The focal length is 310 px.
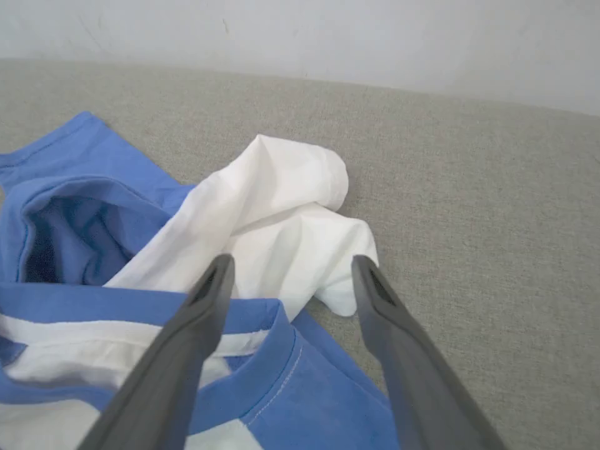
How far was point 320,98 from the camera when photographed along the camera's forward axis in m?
0.334

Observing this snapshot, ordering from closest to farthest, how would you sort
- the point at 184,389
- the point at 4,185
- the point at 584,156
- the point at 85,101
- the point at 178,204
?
the point at 184,389, the point at 178,204, the point at 4,185, the point at 584,156, the point at 85,101

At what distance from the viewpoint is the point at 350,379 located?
16.5cm

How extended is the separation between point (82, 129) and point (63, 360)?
0.840 feet

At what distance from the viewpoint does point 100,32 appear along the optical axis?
20.10 inches

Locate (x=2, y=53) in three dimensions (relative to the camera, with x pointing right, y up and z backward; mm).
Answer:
(-621, 360, -597)

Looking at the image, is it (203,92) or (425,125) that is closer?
(425,125)

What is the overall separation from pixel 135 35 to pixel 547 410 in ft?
2.230

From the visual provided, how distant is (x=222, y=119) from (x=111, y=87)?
6.49 inches

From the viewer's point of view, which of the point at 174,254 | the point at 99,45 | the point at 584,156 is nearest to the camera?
the point at 174,254

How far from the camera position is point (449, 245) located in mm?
223

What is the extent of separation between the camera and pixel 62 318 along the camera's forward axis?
0.133 metres

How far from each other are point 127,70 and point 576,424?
1.767 feet

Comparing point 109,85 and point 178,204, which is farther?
point 109,85

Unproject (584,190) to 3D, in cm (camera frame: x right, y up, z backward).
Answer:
(24.2, 3.0, -25.9)

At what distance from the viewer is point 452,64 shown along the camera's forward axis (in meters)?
0.425

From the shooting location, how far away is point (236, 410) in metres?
0.141

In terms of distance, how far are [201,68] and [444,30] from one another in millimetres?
381

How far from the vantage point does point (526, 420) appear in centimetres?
16.6

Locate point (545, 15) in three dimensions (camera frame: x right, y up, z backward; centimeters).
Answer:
(28.7, 24.5, -34.9)

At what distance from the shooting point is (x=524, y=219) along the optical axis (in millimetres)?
238

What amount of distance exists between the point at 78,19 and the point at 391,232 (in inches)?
24.89

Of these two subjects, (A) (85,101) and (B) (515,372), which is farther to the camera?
(A) (85,101)
